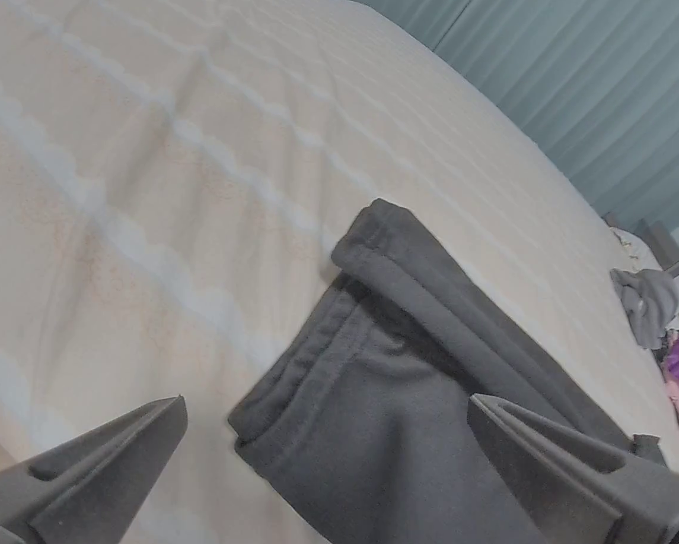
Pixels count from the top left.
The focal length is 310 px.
[INFO] point x=383, y=3 camera distance (centimeters): 120.9
[INFO] point x=323, y=252 distance to camera (centimeters): 17.0
[INFO] 3D dist point x=571, y=145 to point x=328, y=445 (centimeters): 183.2
[INFO] camera depth of point x=571, y=145 (centimeters): 129.7
